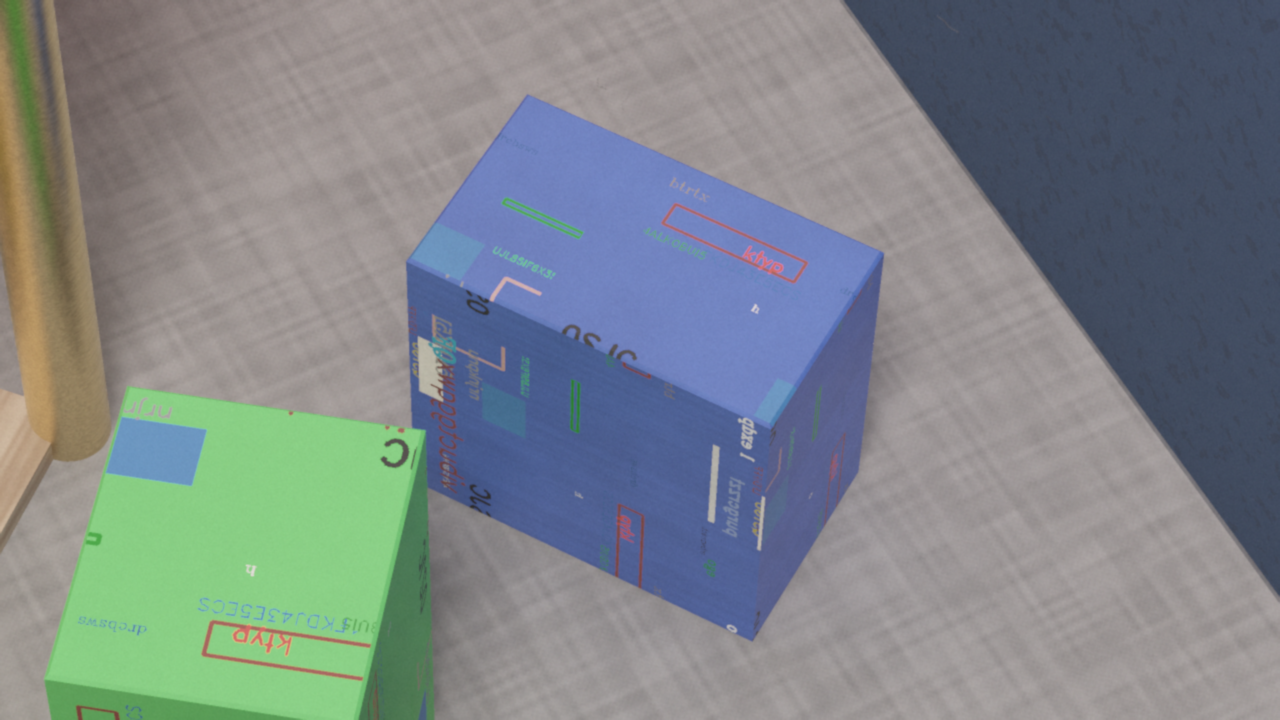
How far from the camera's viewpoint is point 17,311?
976 millimetres

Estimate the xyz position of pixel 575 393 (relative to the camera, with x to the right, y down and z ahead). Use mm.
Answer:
(-14, 7, 953)

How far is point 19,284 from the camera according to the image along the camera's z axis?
96.5cm

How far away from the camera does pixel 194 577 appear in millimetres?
860

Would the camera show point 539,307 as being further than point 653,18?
No

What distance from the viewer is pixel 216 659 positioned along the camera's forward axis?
84.9cm

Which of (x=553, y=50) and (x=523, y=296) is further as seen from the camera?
(x=553, y=50)

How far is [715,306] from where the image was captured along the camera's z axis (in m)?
0.941

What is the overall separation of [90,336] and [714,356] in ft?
0.504

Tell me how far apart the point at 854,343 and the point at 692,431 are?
4.7cm

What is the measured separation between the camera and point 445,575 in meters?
1.005

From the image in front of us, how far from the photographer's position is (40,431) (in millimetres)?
1014

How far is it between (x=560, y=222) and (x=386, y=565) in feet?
0.397

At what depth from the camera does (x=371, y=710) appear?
2.826 feet

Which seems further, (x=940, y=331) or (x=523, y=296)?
(x=940, y=331)

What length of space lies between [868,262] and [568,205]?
6.8 centimetres

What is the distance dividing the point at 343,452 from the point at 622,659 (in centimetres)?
13.8

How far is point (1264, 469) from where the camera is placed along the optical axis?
1.251 m

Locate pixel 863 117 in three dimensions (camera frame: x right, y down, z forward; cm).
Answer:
(5.7, -6.2, 108.7)

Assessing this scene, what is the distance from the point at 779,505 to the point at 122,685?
0.181 metres

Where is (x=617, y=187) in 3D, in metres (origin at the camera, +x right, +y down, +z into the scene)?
(-0.005, -0.039, 0.960)
